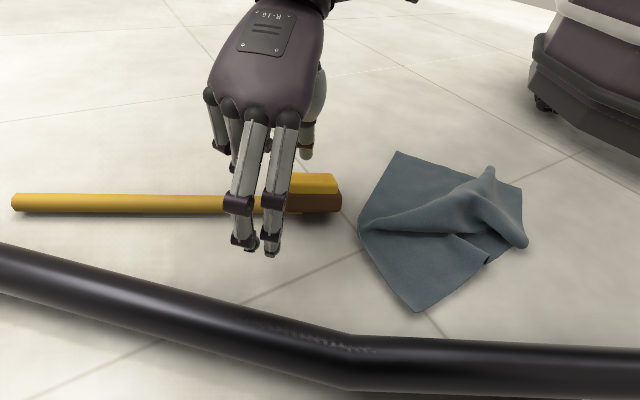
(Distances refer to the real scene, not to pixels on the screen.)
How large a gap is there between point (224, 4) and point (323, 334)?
1124 mm

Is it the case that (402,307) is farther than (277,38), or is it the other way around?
(402,307)

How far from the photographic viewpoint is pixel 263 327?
8.11 inches

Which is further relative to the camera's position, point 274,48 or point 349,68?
point 349,68

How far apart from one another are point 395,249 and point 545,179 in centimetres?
27.9

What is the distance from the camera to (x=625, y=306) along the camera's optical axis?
0.285 m

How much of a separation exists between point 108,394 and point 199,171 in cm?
23.8

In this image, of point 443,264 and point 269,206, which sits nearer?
point 269,206

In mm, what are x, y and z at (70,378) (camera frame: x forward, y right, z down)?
(205, -169, 121)

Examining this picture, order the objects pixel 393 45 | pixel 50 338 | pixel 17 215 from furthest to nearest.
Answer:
1. pixel 393 45
2. pixel 17 215
3. pixel 50 338

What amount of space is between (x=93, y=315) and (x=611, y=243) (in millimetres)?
511

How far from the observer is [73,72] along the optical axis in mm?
538

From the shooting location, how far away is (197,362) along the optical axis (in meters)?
0.219

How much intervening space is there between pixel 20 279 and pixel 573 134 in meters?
0.757

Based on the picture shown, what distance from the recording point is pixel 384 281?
282mm

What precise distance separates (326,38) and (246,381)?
0.834 m

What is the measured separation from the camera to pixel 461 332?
252 millimetres

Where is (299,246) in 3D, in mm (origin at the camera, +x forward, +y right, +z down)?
(303, -21, 47)

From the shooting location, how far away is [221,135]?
237 millimetres

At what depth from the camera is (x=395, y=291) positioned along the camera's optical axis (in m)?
0.268

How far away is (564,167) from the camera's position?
453mm

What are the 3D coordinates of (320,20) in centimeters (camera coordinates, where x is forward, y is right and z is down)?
(22.6, 0.0, -13.4)

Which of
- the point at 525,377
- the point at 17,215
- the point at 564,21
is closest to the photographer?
the point at 525,377
